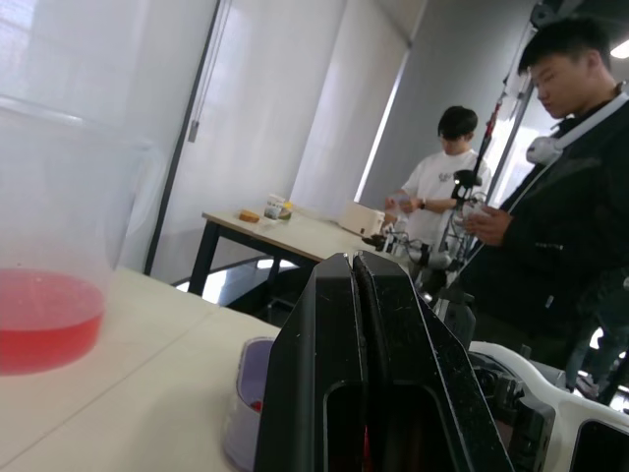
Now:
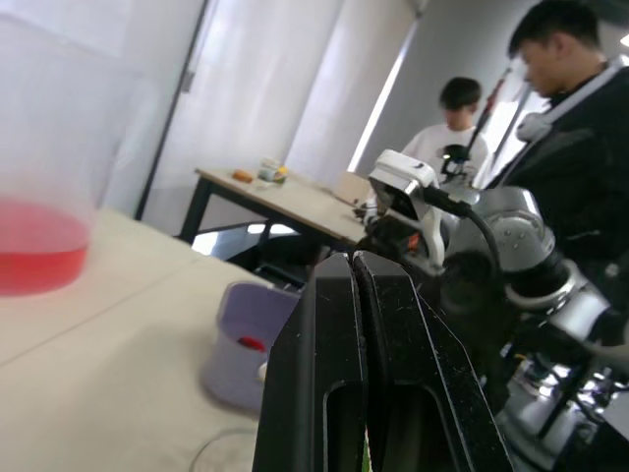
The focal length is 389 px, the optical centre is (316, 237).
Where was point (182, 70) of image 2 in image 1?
[184, 119]
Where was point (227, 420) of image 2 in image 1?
out of view
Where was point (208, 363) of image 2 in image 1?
[231, 432]
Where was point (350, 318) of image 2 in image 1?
on the gripper
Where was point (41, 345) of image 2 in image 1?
[62, 424]
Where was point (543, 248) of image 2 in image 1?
moved
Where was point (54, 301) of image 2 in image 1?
[72, 373]
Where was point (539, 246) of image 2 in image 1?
moved
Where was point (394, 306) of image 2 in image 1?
on the gripper
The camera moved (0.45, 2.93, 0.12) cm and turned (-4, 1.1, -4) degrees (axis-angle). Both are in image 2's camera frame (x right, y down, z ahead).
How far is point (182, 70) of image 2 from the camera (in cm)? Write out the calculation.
In image 1: (184, 119)
Lens distortion: small
With the camera's turn undone = (184, 119) rotated by (4, -1.1, 4) degrees = (182, 78)
Disparity in y = 78 − 70 = 8 px, too small to triangulate
Depth ≈ 119.9 cm
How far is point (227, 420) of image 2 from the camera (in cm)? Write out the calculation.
In image 1: out of view, so can't triangulate
Depth ≈ 34.6 cm
